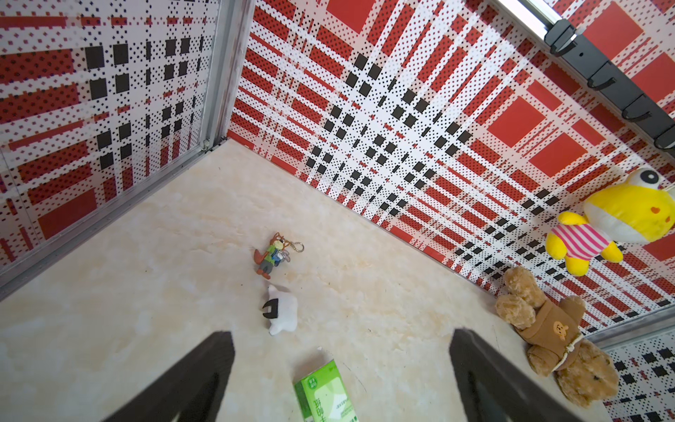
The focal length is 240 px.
Prompt: Depth order question: does the surface at [251, 392] come after the surface at [154, 97] going away from the camera? Return JSON.
Response: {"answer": false}

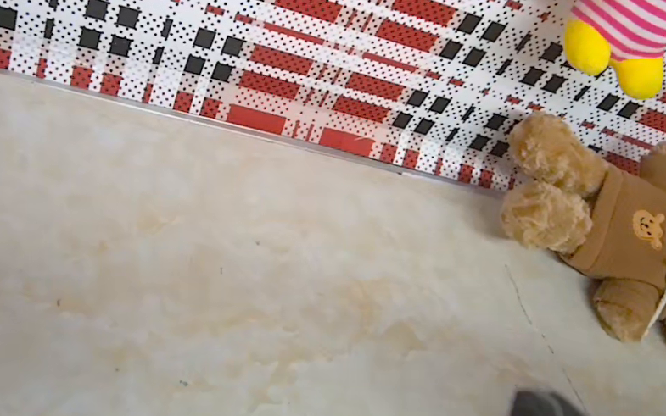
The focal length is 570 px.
Prompt: Depth order question: does the surface at [183, 27] come after the surface at [115, 252] going away from the camera? Return JSON.
Response: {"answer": true}

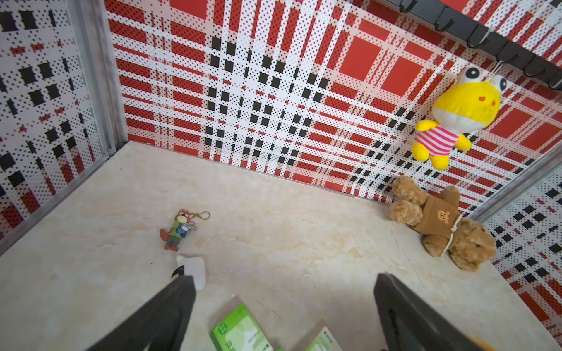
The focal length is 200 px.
Prompt: Depth order question: does the surface at [101, 330] come after the surface at [236, 116] going away from the camera? Return JSON.
Response: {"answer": false}

